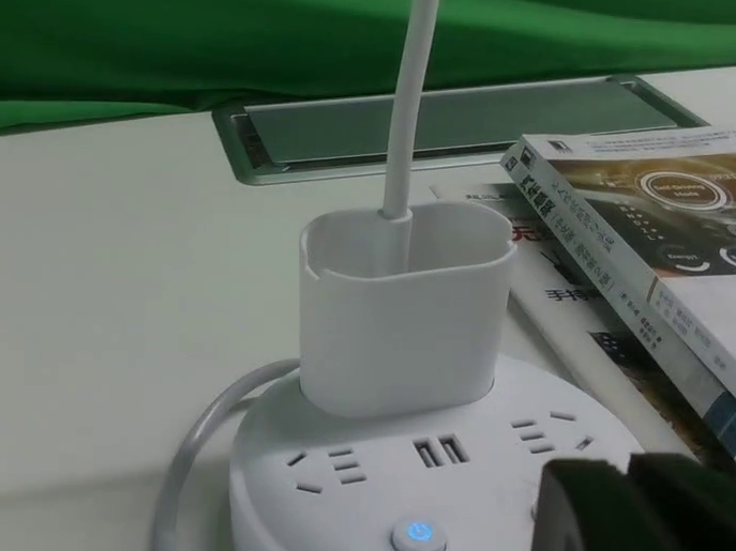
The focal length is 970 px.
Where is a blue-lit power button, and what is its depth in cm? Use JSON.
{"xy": [416, 534], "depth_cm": 28.0}
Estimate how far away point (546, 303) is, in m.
0.438
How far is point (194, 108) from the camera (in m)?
0.659
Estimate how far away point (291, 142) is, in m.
0.605
